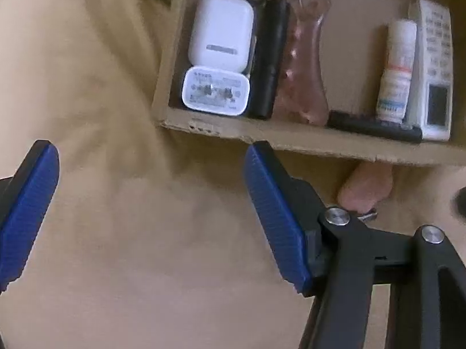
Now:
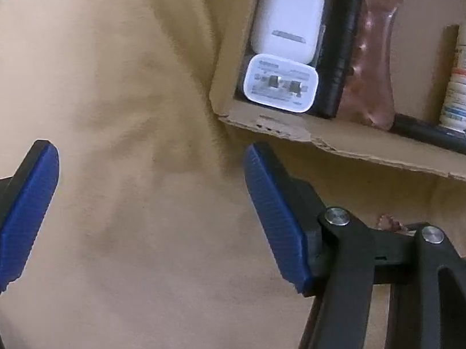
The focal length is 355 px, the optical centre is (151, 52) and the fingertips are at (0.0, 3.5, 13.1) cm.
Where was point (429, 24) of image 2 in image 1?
[359, 26]
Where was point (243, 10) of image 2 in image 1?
[173, 28]
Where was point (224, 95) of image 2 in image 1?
[160, 105]
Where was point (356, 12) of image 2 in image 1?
[284, 23]
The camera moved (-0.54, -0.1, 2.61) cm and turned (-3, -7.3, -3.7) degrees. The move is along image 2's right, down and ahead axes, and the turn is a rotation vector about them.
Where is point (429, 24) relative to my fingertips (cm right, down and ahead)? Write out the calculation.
Same point in image 1: (359, 26)
Lens distortion: too large to triangulate
Estimated depth ≈ 20.4 cm
Right of the camera ≈ 20.7 cm
Down from the camera ≈ -2.1 cm
From the fingertips = (right, down, depth) - fingertips = (20.7, -2.1, 20.4) - (0.0, 3.5, 13.1) = (20.7, -5.6, 7.3) cm
Between the fingers? no
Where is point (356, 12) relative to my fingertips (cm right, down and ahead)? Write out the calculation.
Same point in image 1: (284, 23)
Lens distortion: too large to triangulate
Estimated depth ≈ 20.5 cm
Right of the camera ≈ 13.5 cm
Down from the camera ≈ -2.6 cm
From the fingertips = (right, down, depth) - fingertips = (13.5, -2.6, 20.5) - (0.0, 3.5, 13.1) = (13.5, -6.1, 7.4) cm
Between the fingers? no
